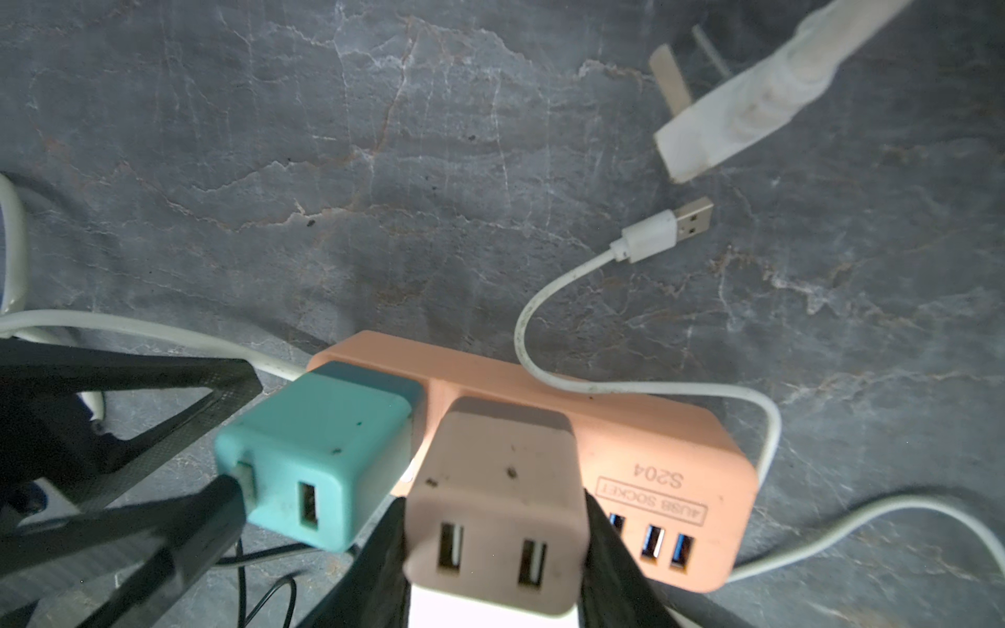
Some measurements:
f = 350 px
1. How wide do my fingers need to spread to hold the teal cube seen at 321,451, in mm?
46 millimeters
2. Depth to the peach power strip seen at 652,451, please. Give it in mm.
106 millimeters
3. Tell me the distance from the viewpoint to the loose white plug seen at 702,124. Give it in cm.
8.9 centimeters
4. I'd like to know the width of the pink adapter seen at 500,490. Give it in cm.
3.7 centimeters
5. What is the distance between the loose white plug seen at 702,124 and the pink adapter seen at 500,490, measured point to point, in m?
0.096 meters
